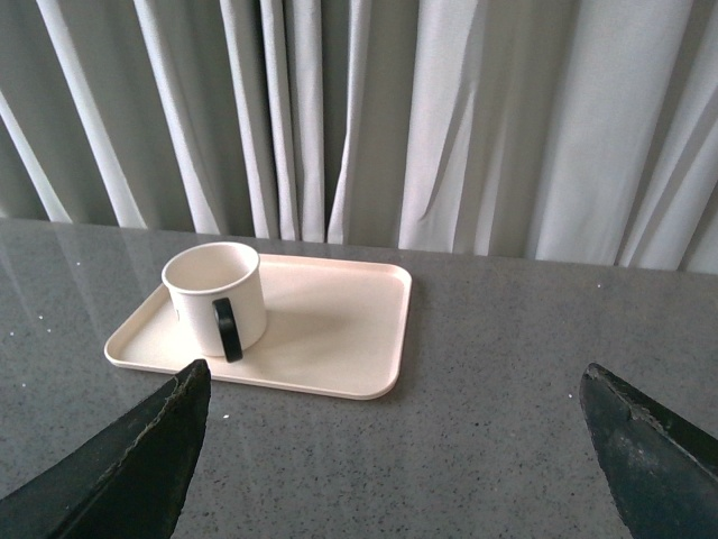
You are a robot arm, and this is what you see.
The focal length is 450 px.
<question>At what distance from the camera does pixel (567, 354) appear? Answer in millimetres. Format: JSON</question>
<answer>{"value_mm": 456}</answer>
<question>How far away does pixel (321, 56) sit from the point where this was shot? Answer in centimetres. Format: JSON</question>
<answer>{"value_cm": 51.2}</answer>
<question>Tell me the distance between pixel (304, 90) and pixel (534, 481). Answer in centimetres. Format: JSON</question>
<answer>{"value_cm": 47.1}</answer>
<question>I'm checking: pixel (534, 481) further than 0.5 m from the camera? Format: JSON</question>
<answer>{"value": false}</answer>
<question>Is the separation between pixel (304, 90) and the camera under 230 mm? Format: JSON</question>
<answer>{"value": false}</answer>
